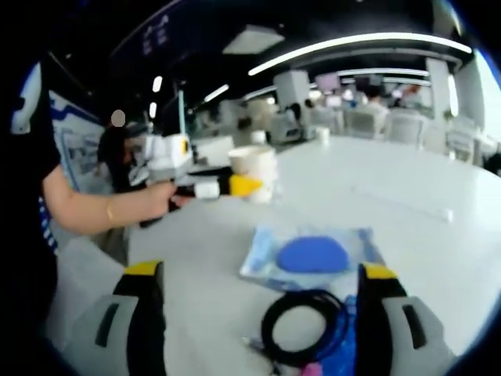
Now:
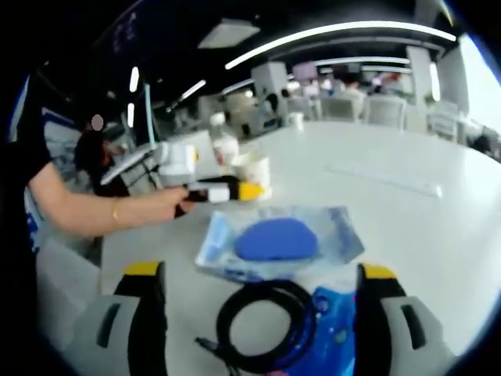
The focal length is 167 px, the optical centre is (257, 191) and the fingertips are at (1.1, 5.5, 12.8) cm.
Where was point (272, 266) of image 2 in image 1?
[310, 278]
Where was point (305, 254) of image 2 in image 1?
[338, 268]
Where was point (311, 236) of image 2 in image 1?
[343, 253]
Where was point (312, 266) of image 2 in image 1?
[344, 279]
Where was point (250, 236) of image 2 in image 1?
[290, 251]
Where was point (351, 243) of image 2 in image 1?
[375, 260]
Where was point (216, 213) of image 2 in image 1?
[258, 228]
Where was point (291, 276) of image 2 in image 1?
[326, 286]
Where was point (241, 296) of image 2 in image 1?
[282, 302]
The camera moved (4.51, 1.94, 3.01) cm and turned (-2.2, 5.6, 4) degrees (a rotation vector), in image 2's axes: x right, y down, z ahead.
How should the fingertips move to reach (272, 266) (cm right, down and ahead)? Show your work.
Match in image 1: (310, 278)
Lens distortion: too large to triangulate
Depth ~ 18.6 cm
Right of the camera ~ 1.8 cm
Down from the camera ~ 9.1 cm
Offset = (right, down, depth) - fingertips = (1.8, 9.1, 18.6) - (1.1, 5.5, 12.8) = (0.7, 3.6, 5.8) cm
Is that point where the fingertips would close? no
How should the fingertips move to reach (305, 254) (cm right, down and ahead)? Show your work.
Match in image 1: (338, 268)
Lens distortion: too large to triangulate
Depth ~ 18.3 cm
Right of the camera ~ 5.8 cm
Down from the camera ~ 7.6 cm
Offset = (right, down, depth) - fingertips = (5.8, 7.6, 18.3) - (1.1, 5.5, 12.8) = (4.7, 2.1, 5.5) cm
Is that point where the fingertips would close? no
